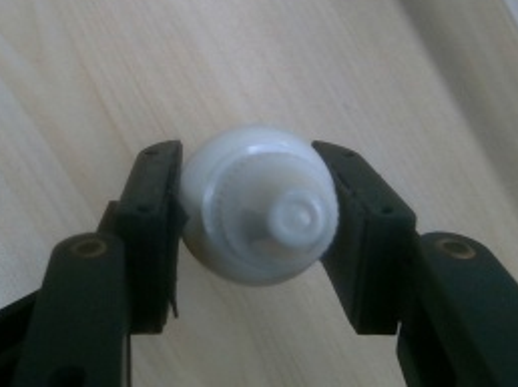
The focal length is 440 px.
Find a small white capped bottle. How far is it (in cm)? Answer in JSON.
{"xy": [260, 205], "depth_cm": 7.3}
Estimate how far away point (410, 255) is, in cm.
7.2
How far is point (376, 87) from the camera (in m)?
0.15
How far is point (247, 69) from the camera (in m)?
0.14
